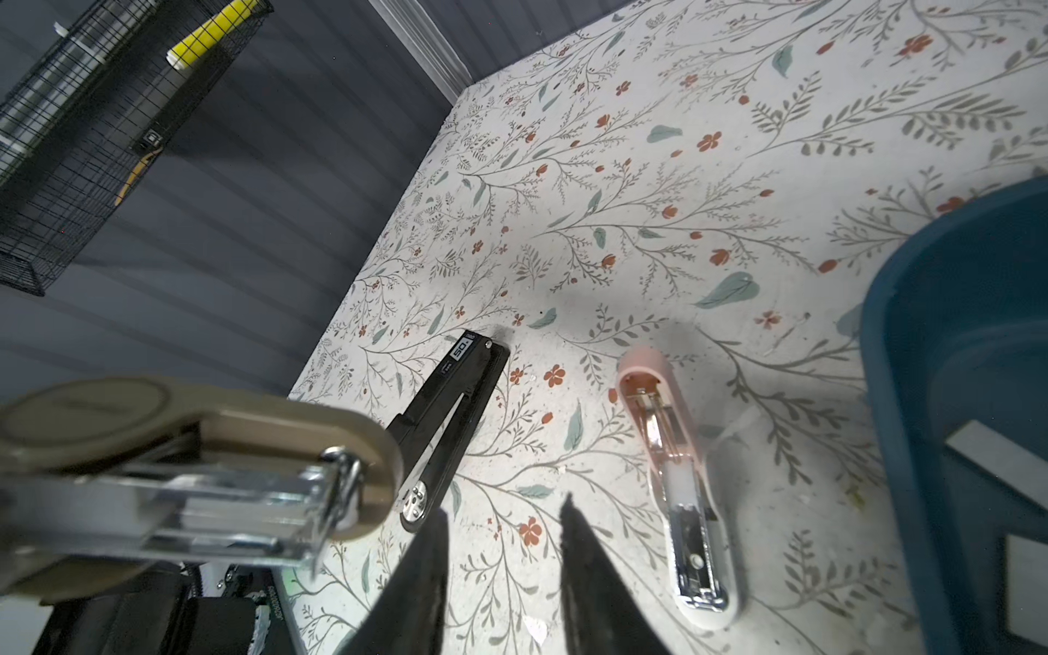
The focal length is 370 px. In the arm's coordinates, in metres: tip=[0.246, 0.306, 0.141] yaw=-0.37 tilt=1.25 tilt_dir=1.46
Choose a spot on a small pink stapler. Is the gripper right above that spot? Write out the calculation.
Small pink stapler: at (704, 588)
Where the gripper would land: (666, 579)
Offset right in the picture ≈ 0.019 m
Offset up in the picture ≈ -0.005 m
Picture right, in the arm's axes = (cos(yaw), sin(yaw)) = (cos(-0.37), sin(-0.37)) = (0.932, -0.362)
Picture up, in the arm's axes = (-sin(yaw), cos(yaw)) = (0.362, 0.932)
Move = offset right * picture right + offset up * picture up = 0.019 * (0.932, -0.362) + (-0.005) * (0.362, 0.932) = (0.016, -0.012) m
Goal = tip + move = (0.246, 0.306) + (0.016, -0.012) = (0.262, 0.294) m
Distance to move = sqrt(0.016^2 + (-0.012)^2) = 0.02000 m
Lined up (within 0.02 m)? 0.02000 >= 0.02, so no
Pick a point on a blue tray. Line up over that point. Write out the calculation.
Blue tray: at (936, 385)
Where the gripper would land: (666, 579)
Offset right in the picture ≈ 0.123 m
Offset up in the picture ≈ 0.050 m
Picture right, in the arm's axes = (cos(yaw), sin(yaw)) = (cos(-0.37), sin(-0.37)) = (0.932, -0.362)
Picture up, in the arm's axes = (-sin(yaw), cos(yaw)) = (0.362, 0.932)
Move = offset right * picture right + offset up * picture up = 0.123 * (0.932, -0.362) + 0.050 * (0.362, 0.932) = (0.133, 0.002) m
Goal = tip + move = (0.246, 0.306) + (0.133, 0.002) = (0.379, 0.308) m
Distance to move = sqrt(0.133^2 + 0.002^2) = 0.133 m
Lined up before the move (within 0.02 m)? 0.133 >= 0.02, so no
